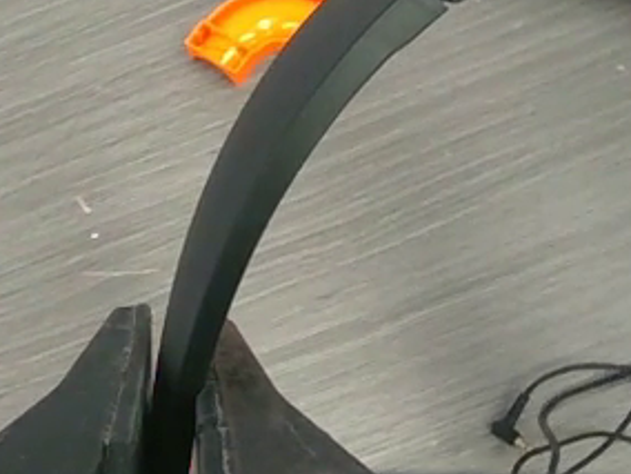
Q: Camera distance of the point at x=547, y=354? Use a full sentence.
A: In this image, the depth of the point at x=547, y=354 is roughly 459 millimeters.
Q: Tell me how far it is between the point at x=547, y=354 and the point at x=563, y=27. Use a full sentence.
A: Going straight from the point at x=547, y=354 to the point at x=563, y=27 covers 165 millimeters.
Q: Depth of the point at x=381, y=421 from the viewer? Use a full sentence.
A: From where the picture was taken, the point at x=381, y=421 is about 450 millimeters away.
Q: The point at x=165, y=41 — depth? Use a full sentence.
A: The point at x=165, y=41 is at a depth of 498 millimeters.
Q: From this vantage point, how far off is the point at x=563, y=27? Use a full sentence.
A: The range from the camera to the point at x=563, y=27 is 500 millimeters.
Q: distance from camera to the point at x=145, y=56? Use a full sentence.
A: The camera is separated from the point at x=145, y=56 by 496 millimeters.
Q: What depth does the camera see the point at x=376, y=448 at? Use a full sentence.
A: The depth of the point at x=376, y=448 is 447 millimeters.
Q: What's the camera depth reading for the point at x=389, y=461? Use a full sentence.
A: The point at x=389, y=461 lies at roughly 446 millimeters from the camera.
